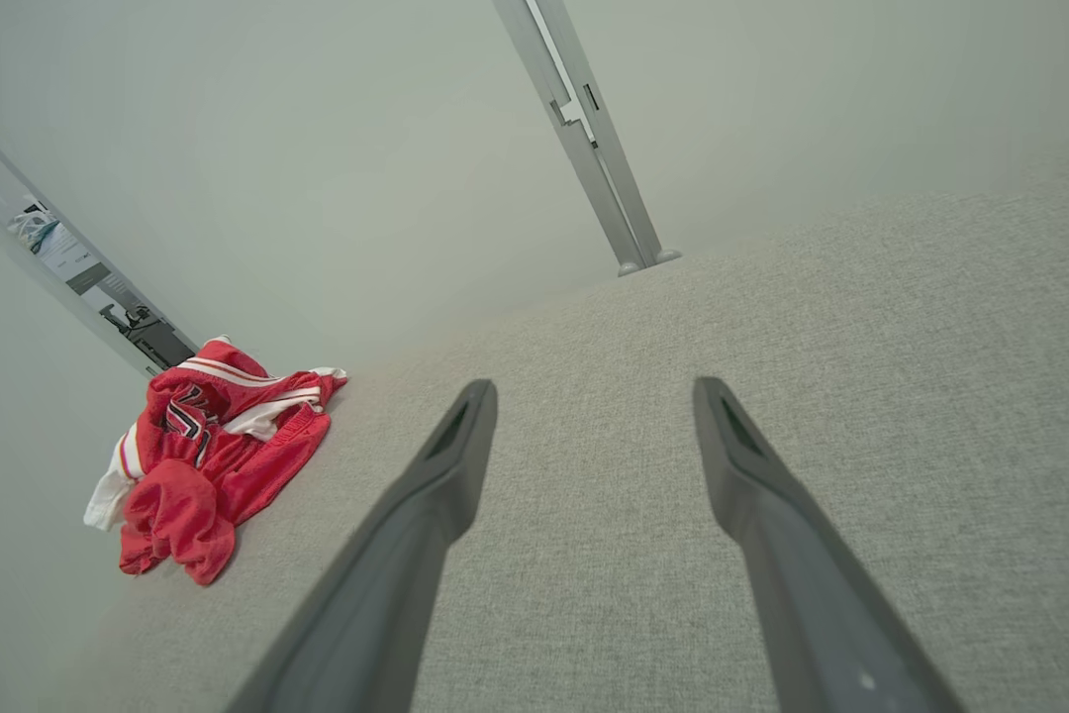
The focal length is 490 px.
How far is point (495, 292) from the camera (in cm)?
88.8
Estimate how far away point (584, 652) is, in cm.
20.1
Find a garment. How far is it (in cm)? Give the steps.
Position in the image: (209, 456)
Edges: (136, 419), (278, 495)
Size in pixels = sqrt((278 - 136)^2 + (495 - 419)^2) = 161 px
Real size: about 14.9 cm
Depth = focal length * real size / size in pixels = 490 * 14.9 / 161 = 45.3 cm
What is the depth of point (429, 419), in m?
0.401
